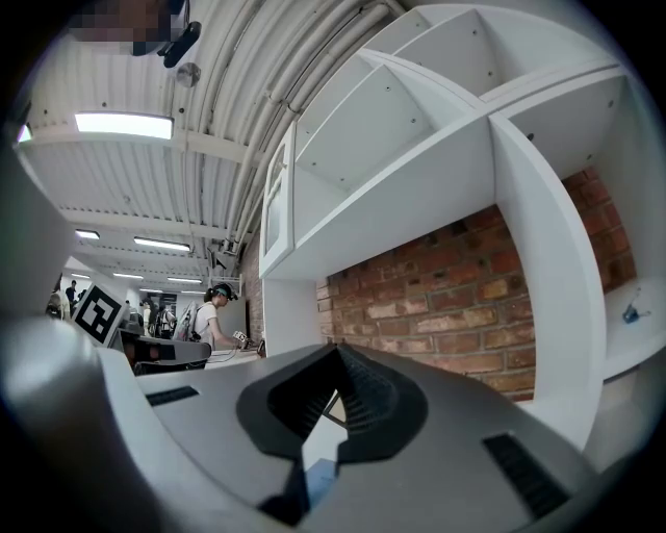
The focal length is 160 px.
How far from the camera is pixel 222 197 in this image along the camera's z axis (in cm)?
194.0

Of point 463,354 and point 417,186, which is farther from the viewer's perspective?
point 463,354

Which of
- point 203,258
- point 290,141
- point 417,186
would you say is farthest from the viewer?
point 203,258

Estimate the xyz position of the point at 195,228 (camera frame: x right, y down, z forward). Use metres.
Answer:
(-2.605, -0.722, 2.302)

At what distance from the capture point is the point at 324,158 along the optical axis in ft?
1.48

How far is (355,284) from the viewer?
0.61m

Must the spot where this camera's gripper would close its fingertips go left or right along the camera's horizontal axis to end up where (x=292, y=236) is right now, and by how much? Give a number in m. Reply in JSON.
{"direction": "left", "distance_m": 0.098}

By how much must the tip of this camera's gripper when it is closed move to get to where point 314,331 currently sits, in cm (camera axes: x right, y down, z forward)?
(-8.1, 21.8, 52.7)

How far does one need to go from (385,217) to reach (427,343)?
1.181 ft

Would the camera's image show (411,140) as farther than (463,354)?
Yes

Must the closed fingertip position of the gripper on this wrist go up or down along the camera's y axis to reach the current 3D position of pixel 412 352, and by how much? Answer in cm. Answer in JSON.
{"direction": "down", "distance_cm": 19.8}

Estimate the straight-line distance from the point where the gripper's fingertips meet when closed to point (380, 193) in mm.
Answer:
206

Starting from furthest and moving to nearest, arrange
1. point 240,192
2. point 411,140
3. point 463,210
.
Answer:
point 240,192 → point 411,140 → point 463,210

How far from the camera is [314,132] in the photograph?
58.4cm

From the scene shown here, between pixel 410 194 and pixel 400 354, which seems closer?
pixel 410 194

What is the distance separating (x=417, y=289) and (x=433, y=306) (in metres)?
0.06

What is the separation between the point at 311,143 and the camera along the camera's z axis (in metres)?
0.39

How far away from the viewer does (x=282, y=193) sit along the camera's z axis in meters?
0.44

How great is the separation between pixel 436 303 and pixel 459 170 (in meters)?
0.33

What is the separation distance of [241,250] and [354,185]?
342.4 centimetres

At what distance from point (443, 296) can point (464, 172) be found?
0.998ft

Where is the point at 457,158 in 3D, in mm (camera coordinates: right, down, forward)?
(156, -139, 147)

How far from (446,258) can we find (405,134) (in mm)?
391

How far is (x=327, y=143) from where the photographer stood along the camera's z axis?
0.40m

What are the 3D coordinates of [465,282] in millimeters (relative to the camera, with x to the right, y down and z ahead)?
(321, 38, 323)

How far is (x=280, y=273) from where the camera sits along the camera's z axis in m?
0.53

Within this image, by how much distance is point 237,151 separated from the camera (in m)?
1.28
